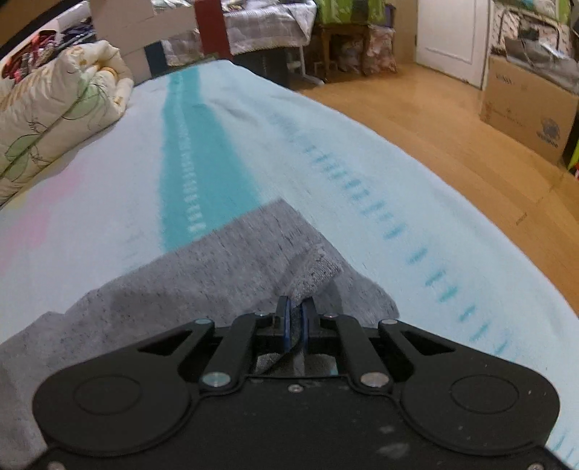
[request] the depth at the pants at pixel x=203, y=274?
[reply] roughly 6.3 inches
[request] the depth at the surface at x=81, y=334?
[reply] roughly 5.0 inches
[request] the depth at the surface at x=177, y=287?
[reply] roughly 6.0 inches
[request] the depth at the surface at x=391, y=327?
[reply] roughly 3.2 inches
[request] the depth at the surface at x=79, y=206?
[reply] roughly 10.0 inches
